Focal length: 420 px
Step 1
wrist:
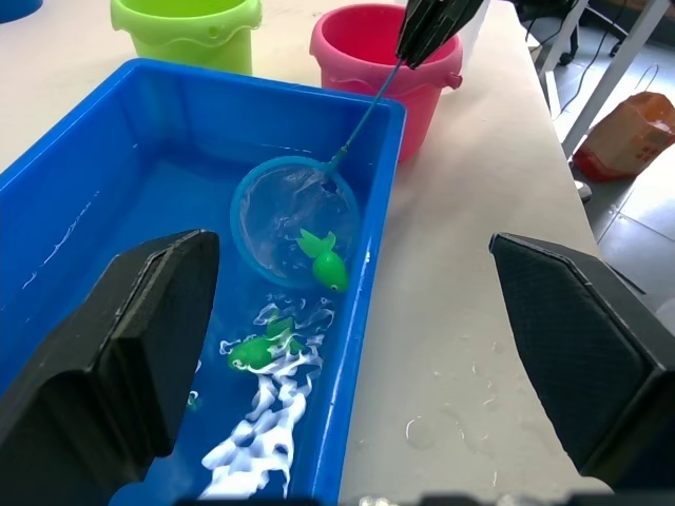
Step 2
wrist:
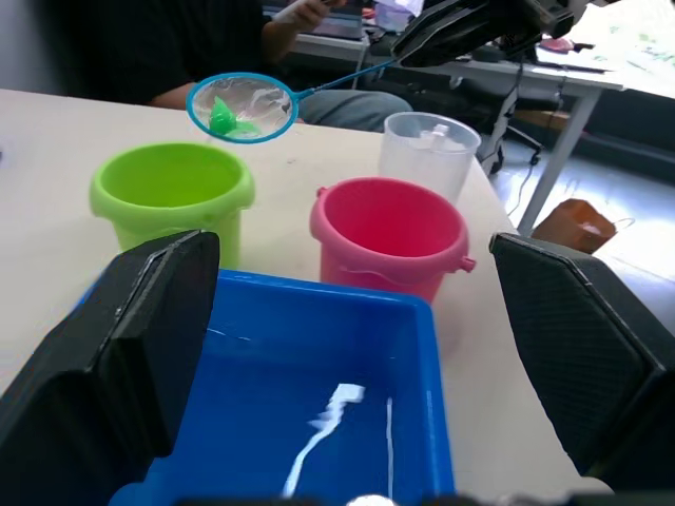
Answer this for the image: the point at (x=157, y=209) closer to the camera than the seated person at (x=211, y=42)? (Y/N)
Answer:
Y
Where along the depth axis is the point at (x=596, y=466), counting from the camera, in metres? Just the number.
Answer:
0.067
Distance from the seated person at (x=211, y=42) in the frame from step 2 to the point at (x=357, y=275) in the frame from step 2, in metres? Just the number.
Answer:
0.826
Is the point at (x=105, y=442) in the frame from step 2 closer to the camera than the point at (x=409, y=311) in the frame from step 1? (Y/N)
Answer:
Y
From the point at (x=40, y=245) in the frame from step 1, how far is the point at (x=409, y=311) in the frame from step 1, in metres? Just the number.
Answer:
0.212
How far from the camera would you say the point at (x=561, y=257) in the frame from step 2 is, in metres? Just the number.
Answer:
0.075
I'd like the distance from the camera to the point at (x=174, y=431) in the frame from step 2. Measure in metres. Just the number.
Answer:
0.072
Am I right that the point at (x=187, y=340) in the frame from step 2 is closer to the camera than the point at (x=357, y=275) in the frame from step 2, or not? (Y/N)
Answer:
Y
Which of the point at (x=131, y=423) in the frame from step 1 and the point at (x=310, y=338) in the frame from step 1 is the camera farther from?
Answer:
point at (x=310, y=338) in the frame from step 1
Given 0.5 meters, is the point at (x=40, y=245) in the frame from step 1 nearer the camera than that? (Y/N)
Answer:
Y
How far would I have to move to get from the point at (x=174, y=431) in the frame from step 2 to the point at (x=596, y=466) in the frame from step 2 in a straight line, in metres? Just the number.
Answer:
0.071
